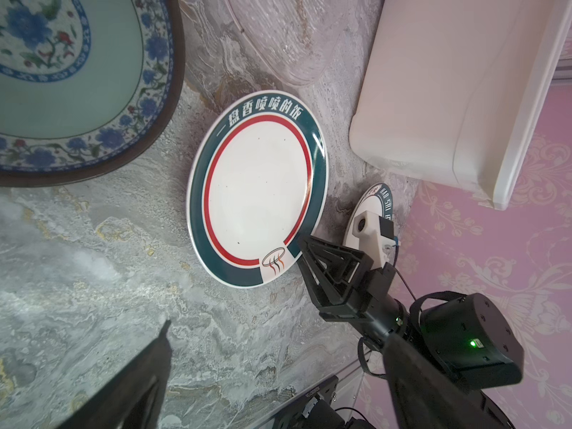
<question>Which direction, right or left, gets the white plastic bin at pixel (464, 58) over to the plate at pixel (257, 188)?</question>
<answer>Left.</answer>
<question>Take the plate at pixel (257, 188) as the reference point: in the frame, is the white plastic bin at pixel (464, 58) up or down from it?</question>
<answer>Up.</answer>
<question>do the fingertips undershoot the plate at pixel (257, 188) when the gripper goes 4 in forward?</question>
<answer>Yes.</answer>
